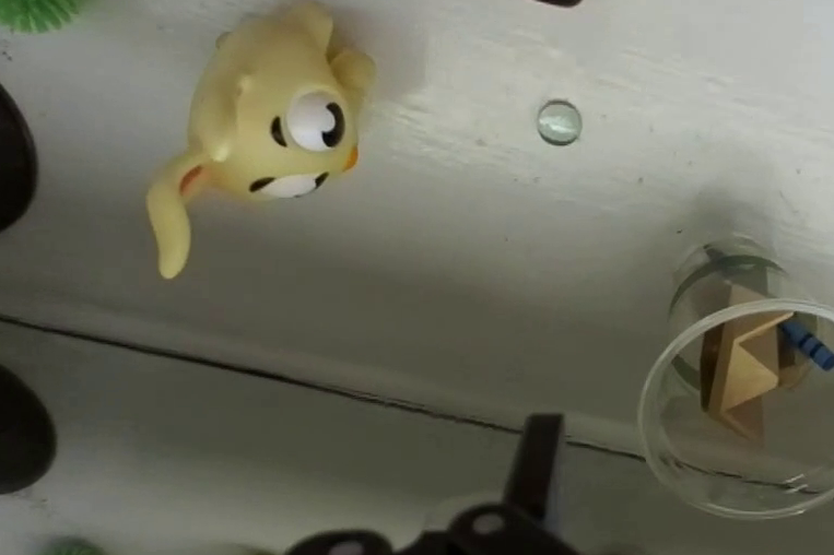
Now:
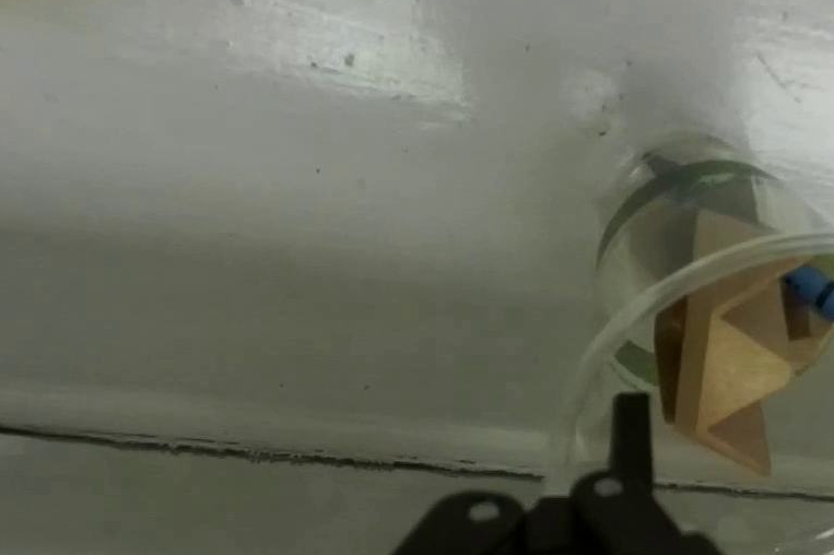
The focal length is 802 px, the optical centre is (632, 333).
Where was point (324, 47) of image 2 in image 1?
[523, 171]
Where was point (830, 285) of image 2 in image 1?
[807, 335]
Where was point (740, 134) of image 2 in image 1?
[766, 239]
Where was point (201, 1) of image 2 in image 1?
[461, 142]
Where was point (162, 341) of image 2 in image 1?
[392, 334]
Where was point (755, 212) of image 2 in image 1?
[766, 288]
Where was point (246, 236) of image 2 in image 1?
[456, 274]
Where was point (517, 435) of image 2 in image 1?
[602, 422]
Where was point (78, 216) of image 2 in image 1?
[363, 254]
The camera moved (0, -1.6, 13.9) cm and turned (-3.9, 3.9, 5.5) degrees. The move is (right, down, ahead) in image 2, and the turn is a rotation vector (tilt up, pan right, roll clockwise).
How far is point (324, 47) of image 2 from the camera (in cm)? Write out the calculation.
Match in image 1: (523, 171)
Lens distortion: small
Corrected for the turn = (523, 171) rotated by (3.9, -3.9, -5.5) degrees = (446, 125)
Disparity in x = 446 - 324 = 122 px
Pixels from centre = 446 - 632 = -186 px
Depth = (focal length * move right - pixels from centre * move ahead) / disparity = (802 * 0 - (-186) * 13.9) / 122 = (0 - (-2585.4)) / 122 = 2585.4 / 122 = 21.2 cm
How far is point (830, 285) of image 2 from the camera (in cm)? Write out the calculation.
Match in image 1: (807, 335)
Lens distortion: small
Corrected for the turn = (807, 335) rotated by (3.9, -3.9, -5.5) degrees = (748, 267)
Disparity in x = 748 - 830 = -82 px
Pixels from centre = 748 - 632 = 116 px
Depth = (focal length * move right - pixels from centre * move ahead) / disparity = (802 * 0 - 116 * 13.9) / (-82) = (0 - 1612.4) / (-82) = -1612.4 / (-82) = 19.7 cm
